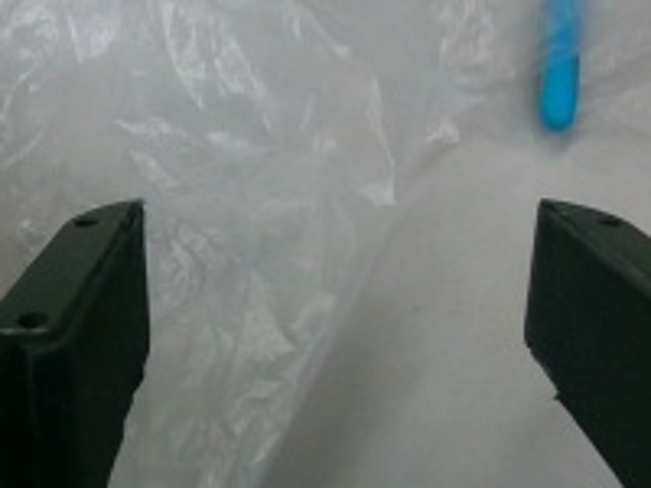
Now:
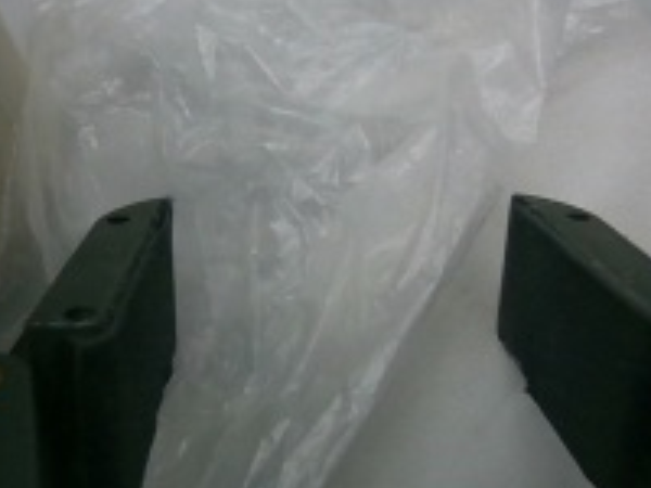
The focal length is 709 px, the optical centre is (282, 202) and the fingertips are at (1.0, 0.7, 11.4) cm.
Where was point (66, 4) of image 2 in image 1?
[21, 158]
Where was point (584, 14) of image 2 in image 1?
[416, 128]
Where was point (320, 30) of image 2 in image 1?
[223, 154]
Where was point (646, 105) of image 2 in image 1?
[471, 194]
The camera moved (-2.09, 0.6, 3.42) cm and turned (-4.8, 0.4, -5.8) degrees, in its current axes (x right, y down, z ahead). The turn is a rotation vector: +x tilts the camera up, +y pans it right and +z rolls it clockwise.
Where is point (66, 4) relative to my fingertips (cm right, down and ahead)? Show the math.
Match in image 1: (21, 158)
Lens distortion: small
With the camera's turn undone = (21, 158) rotated by (4.8, -0.4, 5.8) degrees = (22, 71)
Disparity in y = 71 - 4 = 67 px
Pixels from centre = 71 - 202 = -131 px
Depth = (focal length · move down - pixels from centre · move ahead) / disparity = (709 · 0.6 - (-131) · 3.42) / 67 = (425.4 - (-448.02)) / 67 = 873.42 / 67 = 13.0 cm
Right of the camera = (x - centre x) · depth / focal length = (66 - 282) · 13.0 / 709 = -4.0 cm
Down from the camera = (y - centre y) · depth / focal length = (4 - 202) · 13.0 / 709 = -3.6 cm
From the fingertips = (right, down, depth) - fingertips = (-4.0, -3.6, 13.0) - (1.0, 0.7, 11.4) = (-5.0, -4.3, 1.6) cm
If I closed now, would that point be between the fingertips? no
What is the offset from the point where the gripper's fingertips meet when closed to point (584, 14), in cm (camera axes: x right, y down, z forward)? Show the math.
Match in image 1: (416, 128)
Lens distortion: small
With the camera's turn undone = (416, 128) rotated by (4.8, -0.4, 5.8) degrees = (422, 81)
Disparity in x = 422 - 584 = -162 px
Pixels from centre = 422 - 282 = 140 px
Depth = (focal length · move right - pixels from centre · move ahead) / disparity = (709 · (-2.09) - 140 · 3.42) / (-162) = (-1481.81 - 478.8) / (-162) = -1960.61 / (-162) = 12.1 cm
Right of the camera = (x - centre x) · depth / focal length = (584 - 282) · 12.1 / 709 = 5.2 cm
Down from the camera = (y - centre y) · depth / focal length = (14 - 202) · 12.1 / 709 = -3.2 cm
From the fingertips = (right, down, depth) - fingertips = (5.2, -3.2, 12.1) - (1.0, 0.7, 11.4) = (4.2, -3.9, 0.7) cm
If I closed now, would that point be between the fingertips? no
